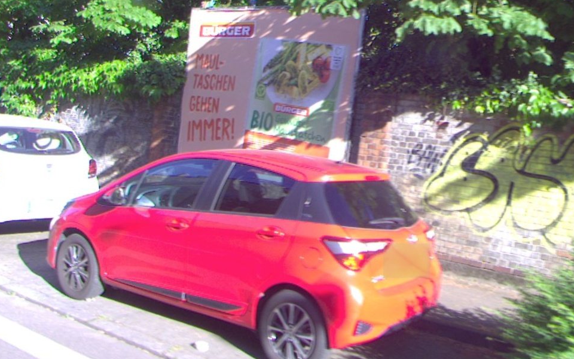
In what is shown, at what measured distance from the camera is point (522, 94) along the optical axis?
686 centimetres

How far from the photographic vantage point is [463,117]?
290 inches

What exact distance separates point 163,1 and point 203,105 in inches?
144

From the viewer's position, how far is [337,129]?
8.64m

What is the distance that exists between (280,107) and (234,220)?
192 inches

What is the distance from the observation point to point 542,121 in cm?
659

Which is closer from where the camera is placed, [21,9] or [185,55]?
[185,55]

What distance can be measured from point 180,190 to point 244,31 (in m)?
5.21

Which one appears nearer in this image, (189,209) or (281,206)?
(281,206)

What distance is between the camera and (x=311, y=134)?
8966 millimetres

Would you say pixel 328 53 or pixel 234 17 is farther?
pixel 234 17

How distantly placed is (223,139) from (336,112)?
2.37 m

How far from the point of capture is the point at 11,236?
8429 mm

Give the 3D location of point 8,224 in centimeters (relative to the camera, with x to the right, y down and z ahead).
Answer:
(-390, 61, 923)

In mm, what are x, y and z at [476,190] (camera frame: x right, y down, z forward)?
(2389, 138, 7181)

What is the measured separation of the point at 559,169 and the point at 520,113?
0.81 m

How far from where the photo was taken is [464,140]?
24.1 feet

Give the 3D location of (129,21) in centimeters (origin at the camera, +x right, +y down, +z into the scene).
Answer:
(-284, -280, 1147)

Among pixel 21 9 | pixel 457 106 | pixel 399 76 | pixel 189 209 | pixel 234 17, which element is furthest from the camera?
pixel 21 9

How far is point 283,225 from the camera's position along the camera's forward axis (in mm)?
4423

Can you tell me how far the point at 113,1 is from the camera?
1143 centimetres

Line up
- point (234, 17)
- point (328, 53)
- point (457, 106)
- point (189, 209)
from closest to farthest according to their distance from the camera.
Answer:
point (189, 209), point (457, 106), point (328, 53), point (234, 17)

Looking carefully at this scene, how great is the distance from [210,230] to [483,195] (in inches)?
151
